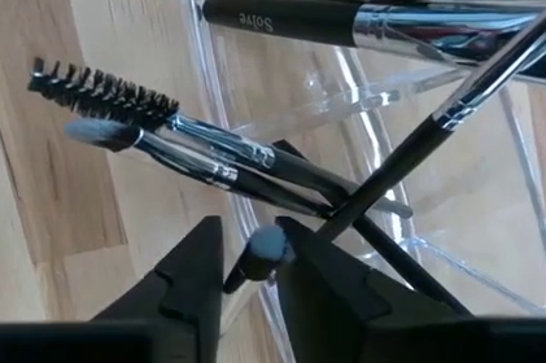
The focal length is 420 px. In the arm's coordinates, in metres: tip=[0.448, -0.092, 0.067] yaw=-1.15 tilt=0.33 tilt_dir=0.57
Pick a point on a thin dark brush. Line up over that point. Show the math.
Thin dark brush: at (267, 245)
Spot straight below the gripper: (247, 199)
Gap right in the image ≈ 0.002 m
Gap up in the image ≈ 0.000 m
Image right, in the arm's axes = (cos(yaw), sin(yaw)) = (cos(-1.15), sin(-1.15)) = (0.408, -0.913)
Image up, in the arm's axes = (-sin(yaw), cos(yaw)) = (0.913, 0.408)
Move = gap right * image right + gap up * image up = 0.002 * (0.408, -0.913) + 0.000 * (0.913, 0.408) = (0.001, -0.002) m
Goal = tip + move = (0.448, -0.092) + (0.001, -0.002) = (0.449, -0.094) m
Length of the move = sqrt(0.001^2 + (-0.002)^2) = 0.002 m
Lined up already (within 0.02 m)? 0.002 < 0.02, so yes
